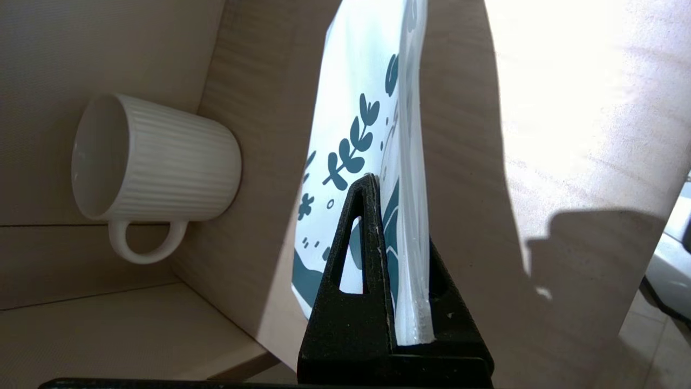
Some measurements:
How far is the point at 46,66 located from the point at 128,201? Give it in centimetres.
11.0 centimeters

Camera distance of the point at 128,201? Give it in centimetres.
24.6 centimeters

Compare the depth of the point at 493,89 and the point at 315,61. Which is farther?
the point at 315,61

